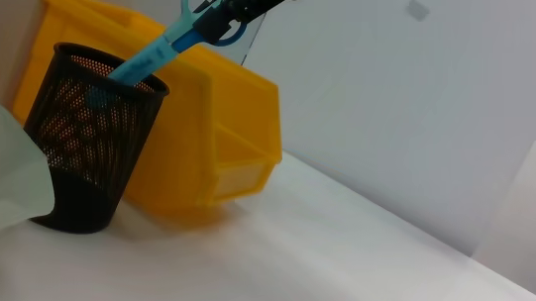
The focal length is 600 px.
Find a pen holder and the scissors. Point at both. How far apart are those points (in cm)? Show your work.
Pen holder: pixel (94, 138), depth ≈ 38.5 cm
Scissors: pixel (168, 40), depth ≈ 39.8 cm
Difference across the image ≈ 7.9 cm
Depth difference = 39.8 - 38.5 = 1.3 cm
Total distance = √(difference across the image² + depth difference²) = √(7.9² + 1.3²) = 8.0 cm
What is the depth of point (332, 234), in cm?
62.5
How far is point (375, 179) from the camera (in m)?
0.852
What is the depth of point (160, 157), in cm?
46.6
